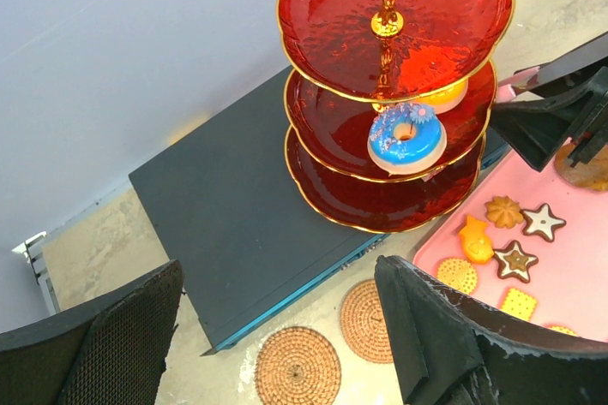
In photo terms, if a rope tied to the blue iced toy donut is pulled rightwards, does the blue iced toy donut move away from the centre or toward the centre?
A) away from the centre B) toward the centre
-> A
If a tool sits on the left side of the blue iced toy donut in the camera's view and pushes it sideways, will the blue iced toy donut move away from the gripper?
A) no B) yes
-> B
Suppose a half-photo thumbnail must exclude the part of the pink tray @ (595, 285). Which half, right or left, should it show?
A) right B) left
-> B
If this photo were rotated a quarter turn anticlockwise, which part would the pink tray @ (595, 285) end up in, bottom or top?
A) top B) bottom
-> A
